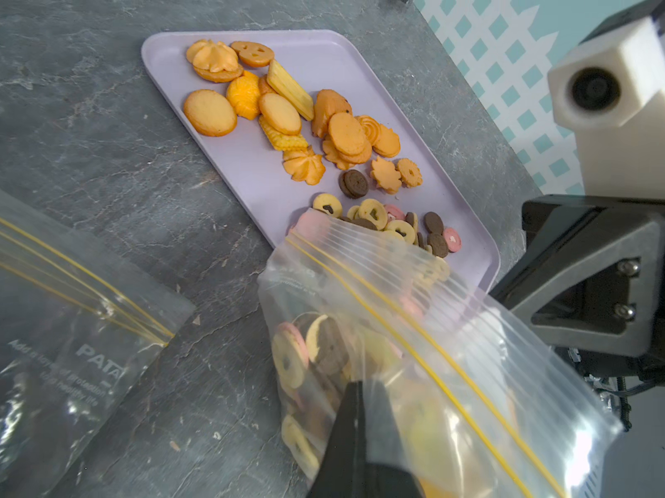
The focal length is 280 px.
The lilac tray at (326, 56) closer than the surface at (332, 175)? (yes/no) No.
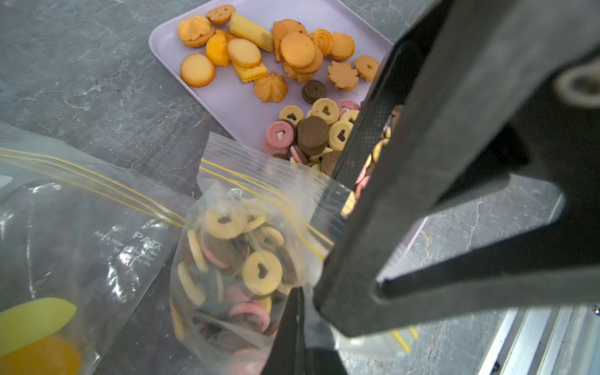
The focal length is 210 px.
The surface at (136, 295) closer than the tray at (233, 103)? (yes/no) Yes.
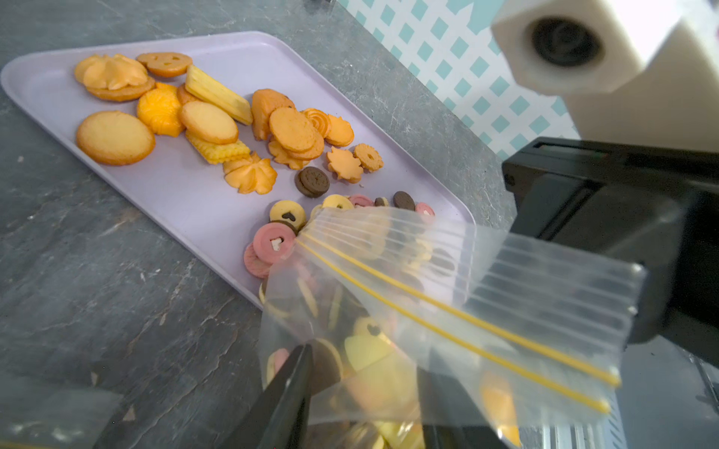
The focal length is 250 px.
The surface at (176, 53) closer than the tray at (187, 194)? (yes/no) No.
